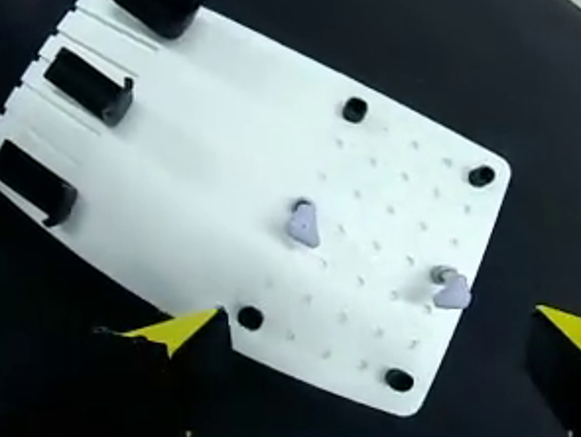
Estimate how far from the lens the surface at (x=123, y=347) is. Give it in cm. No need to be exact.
8

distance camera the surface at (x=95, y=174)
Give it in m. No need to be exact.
0.21

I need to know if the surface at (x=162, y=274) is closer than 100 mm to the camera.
no

